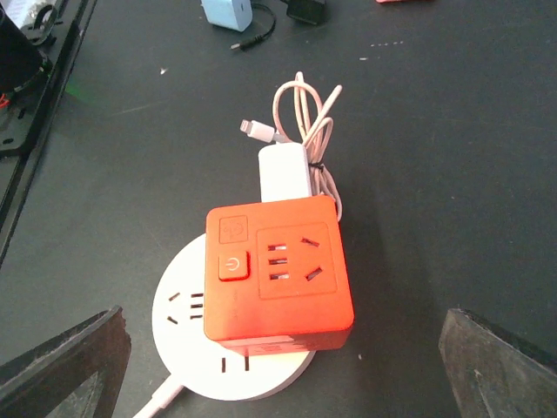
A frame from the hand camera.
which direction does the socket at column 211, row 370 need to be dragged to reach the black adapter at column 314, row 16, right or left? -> Right.
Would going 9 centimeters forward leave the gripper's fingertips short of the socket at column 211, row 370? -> No.
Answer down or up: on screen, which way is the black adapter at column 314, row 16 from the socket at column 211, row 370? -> Up.
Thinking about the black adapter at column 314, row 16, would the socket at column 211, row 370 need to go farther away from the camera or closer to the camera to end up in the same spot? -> Farther.
